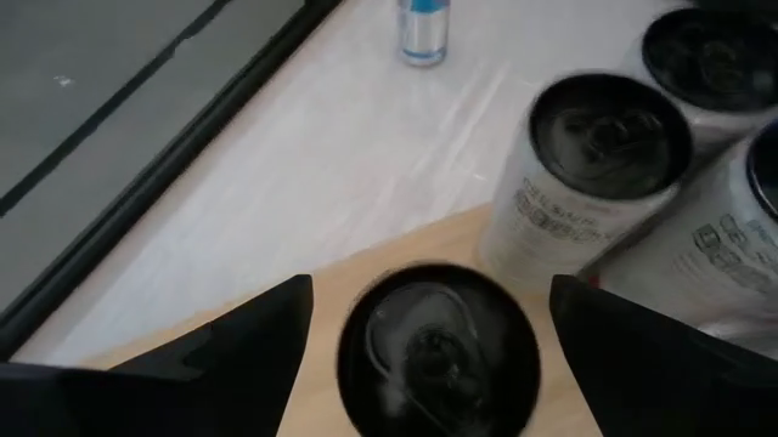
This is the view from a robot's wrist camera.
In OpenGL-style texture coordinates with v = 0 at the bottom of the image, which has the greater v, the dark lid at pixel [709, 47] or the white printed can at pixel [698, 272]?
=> the dark lid
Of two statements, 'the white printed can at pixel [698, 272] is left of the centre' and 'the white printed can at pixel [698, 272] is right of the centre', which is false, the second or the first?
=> the first
